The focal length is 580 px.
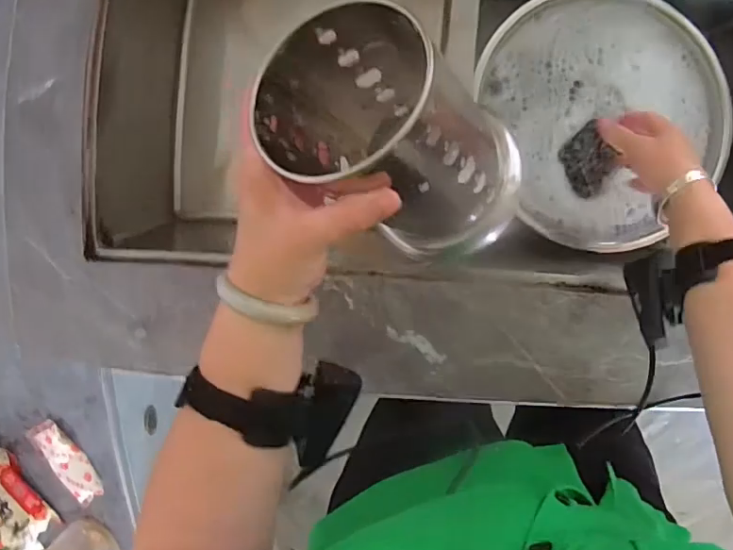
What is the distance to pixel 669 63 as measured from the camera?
1.850 feet

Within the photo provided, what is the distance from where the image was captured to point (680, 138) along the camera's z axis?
0.43m

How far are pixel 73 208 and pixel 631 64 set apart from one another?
0.63 m

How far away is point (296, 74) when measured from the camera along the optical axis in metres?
0.32

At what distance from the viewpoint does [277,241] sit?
1.012 ft

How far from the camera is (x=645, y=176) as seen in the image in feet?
1.48

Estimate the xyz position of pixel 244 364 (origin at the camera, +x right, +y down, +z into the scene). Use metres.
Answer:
(-0.073, 0.051, 0.336)

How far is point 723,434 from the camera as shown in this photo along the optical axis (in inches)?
12.34

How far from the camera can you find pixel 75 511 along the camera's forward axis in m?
0.67

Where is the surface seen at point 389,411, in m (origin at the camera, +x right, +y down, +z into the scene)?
(0.025, 0.163, 0.683)

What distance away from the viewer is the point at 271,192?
0.999 feet

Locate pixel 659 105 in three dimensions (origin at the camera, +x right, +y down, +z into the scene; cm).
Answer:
(32.4, -20.0, 58.1)

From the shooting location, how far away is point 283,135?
31.7cm
